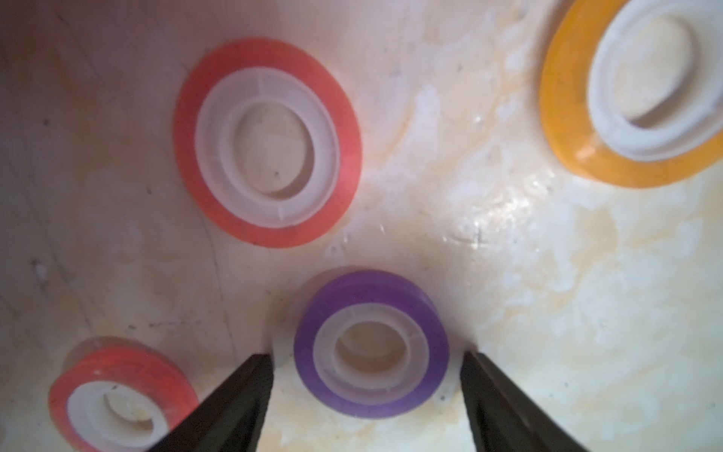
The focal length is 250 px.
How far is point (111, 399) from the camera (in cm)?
10.3
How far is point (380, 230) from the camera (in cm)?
8.2
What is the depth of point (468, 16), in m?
0.065
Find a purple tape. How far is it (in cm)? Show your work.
Location: (370, 286)
Edge pixels: (300, 374), (437, 317)
Apparent size = sqrt((437 - 300)**2 + (374 - 317)**2) = 148 px
Physical size ~ 5.4 cm
Depth = focal length * physical size / apparent size = 250 * 5.4 / 148 = 9.1 cm
